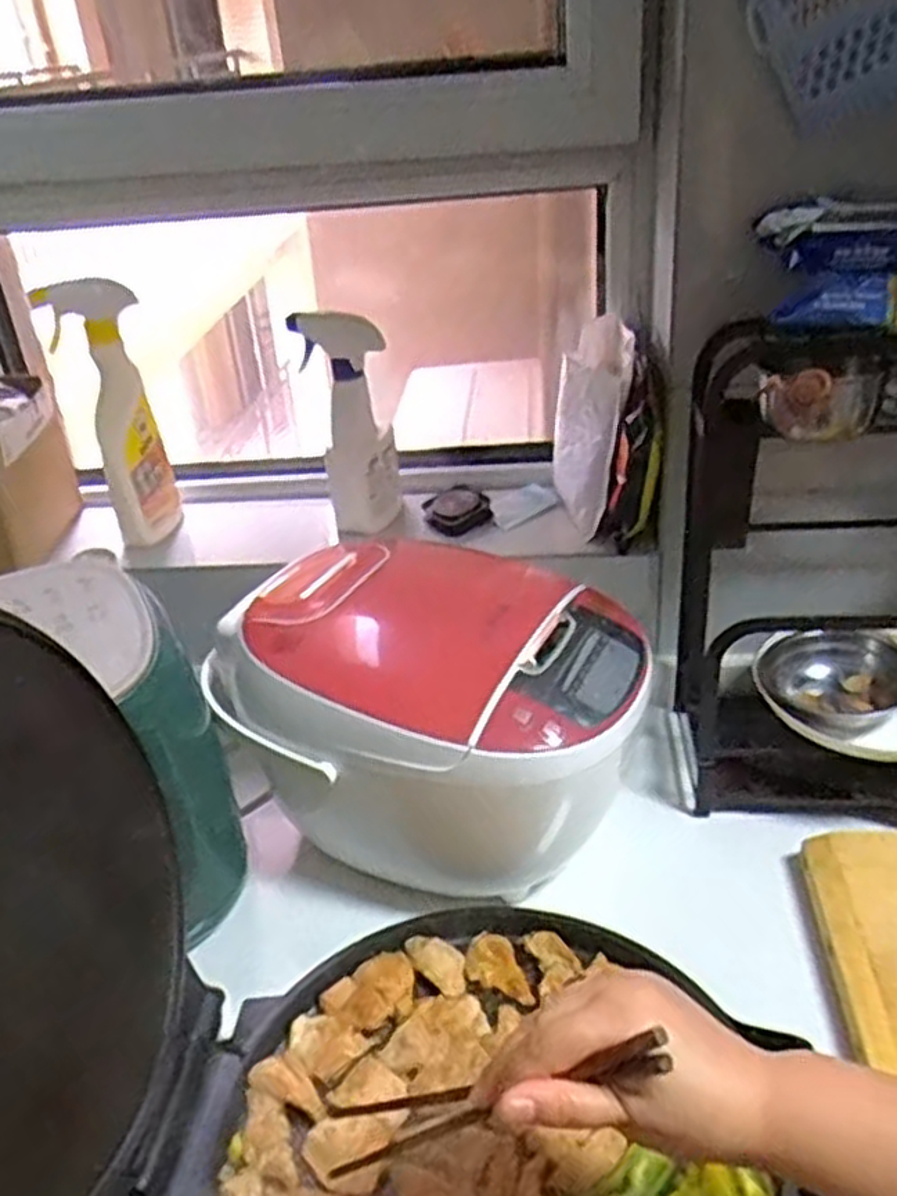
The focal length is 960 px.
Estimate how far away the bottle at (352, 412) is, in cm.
96.5
